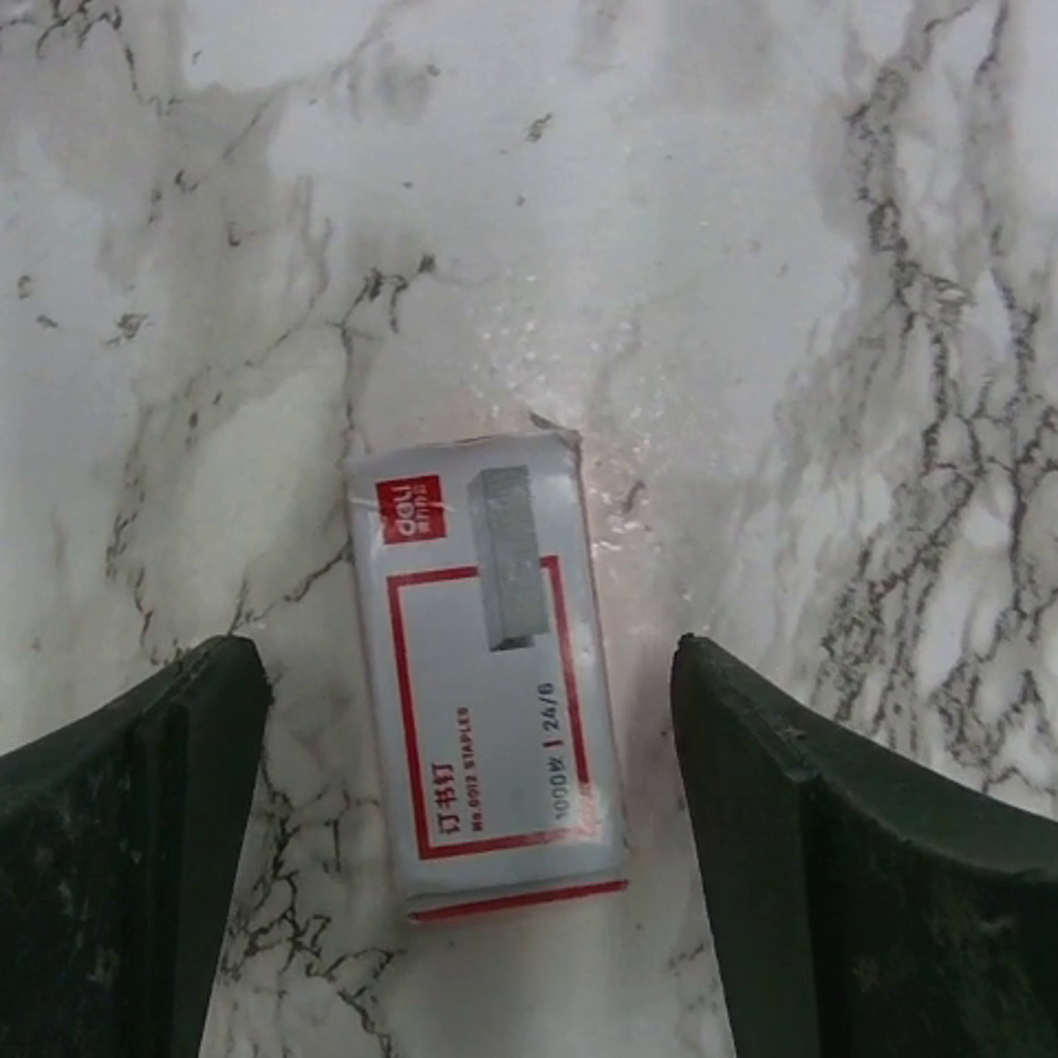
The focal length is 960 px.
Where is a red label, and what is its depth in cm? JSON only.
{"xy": [411, 497], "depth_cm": 14.9}
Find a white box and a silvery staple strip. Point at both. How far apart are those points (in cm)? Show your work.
White box: pixel (481, 633), depth ≈ 14.7 cm
Silvery staple strip: pixel (501, 486), depth ≈ 15.0 cm
Difference in the image plane ≈ 2.3 cm
Depth difference = 15.0 − 14.7 = 0.3 cm
Straight-line distance = √(difference in the image plane² + depth difference²) = √(2.3² + 0.3²) = 2.3 cm
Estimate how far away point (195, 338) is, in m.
0.168
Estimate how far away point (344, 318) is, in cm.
16.9
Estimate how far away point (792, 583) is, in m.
0.166
